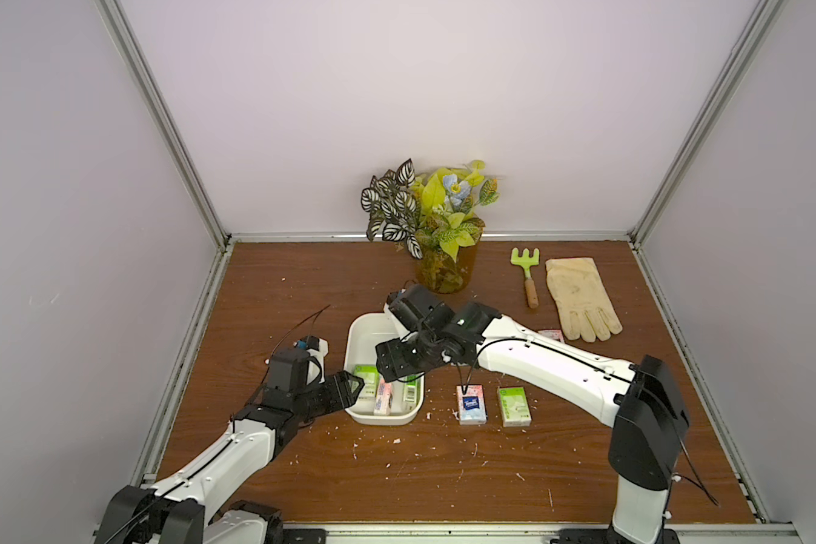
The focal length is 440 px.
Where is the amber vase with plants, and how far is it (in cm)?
(435, 211), 98.4 cm
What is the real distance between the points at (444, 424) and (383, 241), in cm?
40.2
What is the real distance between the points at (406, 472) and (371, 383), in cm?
18.6
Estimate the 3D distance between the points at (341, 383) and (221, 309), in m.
0.474
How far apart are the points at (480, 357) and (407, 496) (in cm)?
39.6
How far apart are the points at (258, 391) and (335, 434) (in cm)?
25.1
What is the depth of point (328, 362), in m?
0.817
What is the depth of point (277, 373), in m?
0.690
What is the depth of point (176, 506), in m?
0.436
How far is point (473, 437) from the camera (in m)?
0.879
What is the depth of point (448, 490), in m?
0.814
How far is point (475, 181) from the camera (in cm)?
99.9
